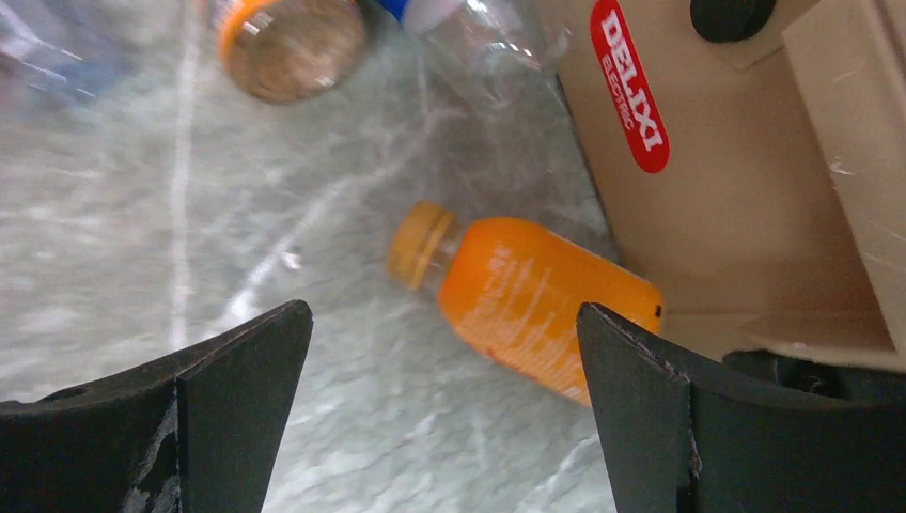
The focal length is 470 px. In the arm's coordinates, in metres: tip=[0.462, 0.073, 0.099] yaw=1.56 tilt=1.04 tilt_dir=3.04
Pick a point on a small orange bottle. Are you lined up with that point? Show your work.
Small orange bottle: at (511, 277)
Spot straight below the gripper: (422, 318)
Gap right in the picture ~ 0.031 m
Gap up in the picture ~ 0.015 m
Picture right, in the arm's axes = (cos(yaw), sin(yaw)) = (cos(1.56), sin(1.56)) = (0.011, 1.000)
Picture up, in the arm's axes = (-sin(yaw), cos(yaw)) = (-1.000, 0.011)
Move = gap right * picture right + gap up * picture up = 0.031 * (0.011, 1.000) + 0.015 * (-1.000, 0.011) = (-0.015, 0.031) m
Target = tip + move = (0.462, 0.073) + (-0.015, 0.031) = (0.447, 0.104) m
Length of the move = sqrt((-0.015)**2 + 0.031**2) = 0.034 m
Lined up (within 0.02 m)? 0.034 >= 0.02, so no
